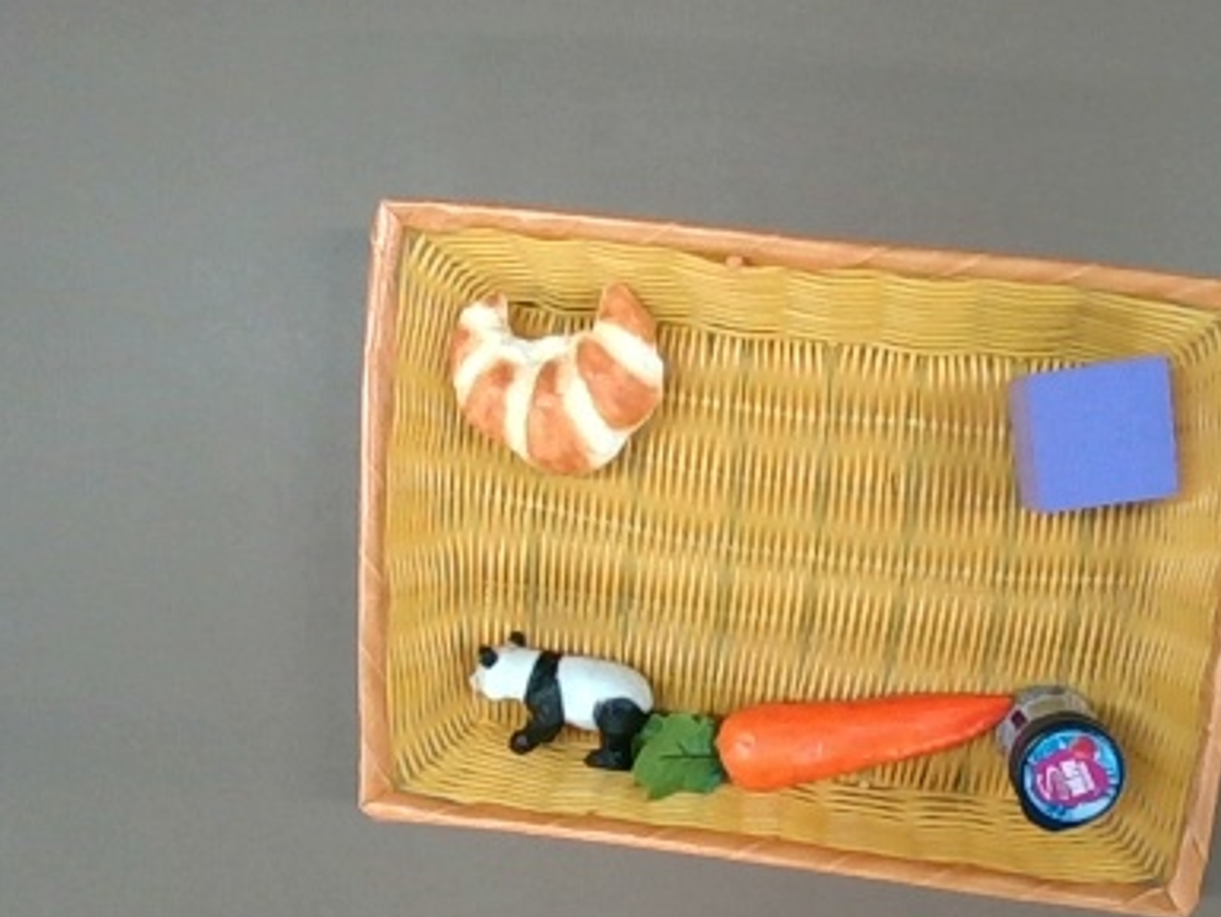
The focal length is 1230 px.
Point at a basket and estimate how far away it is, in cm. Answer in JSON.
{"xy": [813, 534], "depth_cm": 60.5}
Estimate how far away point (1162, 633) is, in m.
0.574
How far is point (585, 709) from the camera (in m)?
0.596
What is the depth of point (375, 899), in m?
0.650
